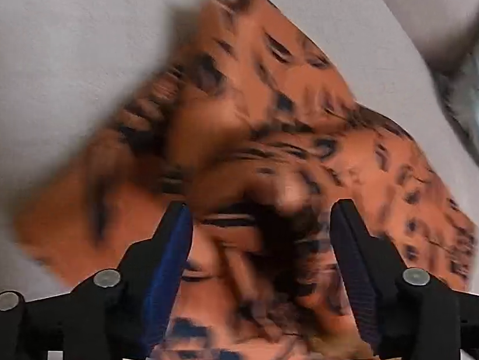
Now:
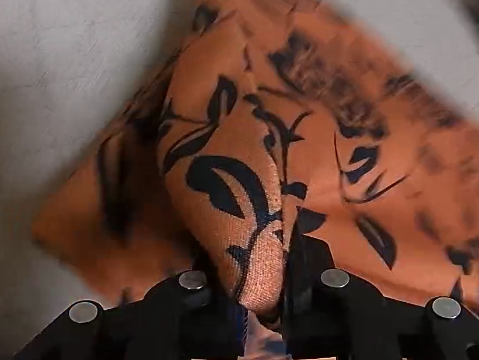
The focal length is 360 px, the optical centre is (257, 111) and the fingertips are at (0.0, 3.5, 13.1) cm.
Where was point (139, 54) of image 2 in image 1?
[138, 60]
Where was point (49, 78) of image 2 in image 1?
[49, 73]
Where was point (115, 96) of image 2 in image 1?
[110, 97]
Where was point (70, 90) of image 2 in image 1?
[68, 87]
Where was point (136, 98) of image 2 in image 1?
[132, 101]
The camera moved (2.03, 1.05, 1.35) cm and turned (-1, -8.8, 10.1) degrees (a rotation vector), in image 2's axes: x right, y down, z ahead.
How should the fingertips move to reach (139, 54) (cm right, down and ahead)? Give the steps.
In image 1: (138, 60)
Lens distortion: small
Corrected for the turn = (138, 60) rotated by (1, 8.8, -10.1) degrees = (189, 72)
Disparity in x = 189 - 139 = 50 px
Pixels from centre = 189 - 257 = -68 px
Depth = (focal length * move right - pixels from centre * move ahead) / disparity = (360 * 2.03 - (-68) * 1.35) / 50 = (730.8 - (-91.8)) / 50 = 822.6 / 50 = 16.5 cm
Right of the camera: about -5.7 cm
Down from the camera: about -2.7 cm
Offset = (right, down, depth) - fingertips = (-5.7, -2.7, 16.5) - (0.0, 3.5, 13.1) = (-5.7, -6.2, 3.4) cm
Between the fingers? no
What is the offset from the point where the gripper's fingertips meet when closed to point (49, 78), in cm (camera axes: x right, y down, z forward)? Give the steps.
In image 1: (49, 73)
Lens distortion: large, but it mostly cancels out here
Corrected for the turn = (49, 73) rotated by (1, 8.8, -10.1) degrees = (113, 99)
Disparity in x = 113 - 49 = 64 px
Pixels from centre = 113 - 257 = -144 px
Depth = (focal length * move right - pixels from centre * move ahead) / disparity = (360 * 2.03 - (-144) * 1.35) / 64 = (730.8 - (-194.4)) / 64 = 925.2 / 64 = 14.5 cm
Right of the camera: about -9.5 cm
Down from the camera: about -1.5 cm
Offset = (right, down, depth) - fingertips = (-9.5, -1.5, 14.5) - (0.0, 3.5, 13.1) = (-9.5, -5.0, 1.4) cm
Between the fingers? no
